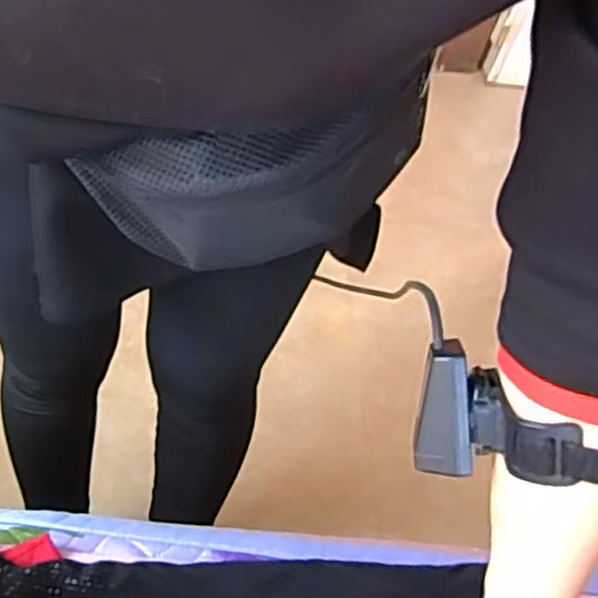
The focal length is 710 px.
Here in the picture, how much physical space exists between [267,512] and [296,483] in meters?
0.069

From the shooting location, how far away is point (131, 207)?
458mm

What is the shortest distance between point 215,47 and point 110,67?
3.6cm

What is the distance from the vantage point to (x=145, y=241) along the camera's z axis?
486mm

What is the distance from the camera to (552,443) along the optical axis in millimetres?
353

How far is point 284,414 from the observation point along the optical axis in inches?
47.56

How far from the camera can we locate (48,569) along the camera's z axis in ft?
1.447

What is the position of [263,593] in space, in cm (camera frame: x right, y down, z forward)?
(-2.4, 20.2, 47.1)

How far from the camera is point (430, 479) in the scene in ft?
3.727

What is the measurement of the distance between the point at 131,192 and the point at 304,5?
252 mm

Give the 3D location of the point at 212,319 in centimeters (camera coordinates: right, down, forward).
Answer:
(-8.2, 2.0, 66.4)

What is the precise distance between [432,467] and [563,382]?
8.7cm

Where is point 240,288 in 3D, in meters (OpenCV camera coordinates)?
(-0.055, -0.007, 0.647)

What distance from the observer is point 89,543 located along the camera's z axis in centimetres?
48.3

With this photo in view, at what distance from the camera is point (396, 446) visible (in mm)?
1195

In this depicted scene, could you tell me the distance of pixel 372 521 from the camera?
1.104 metres
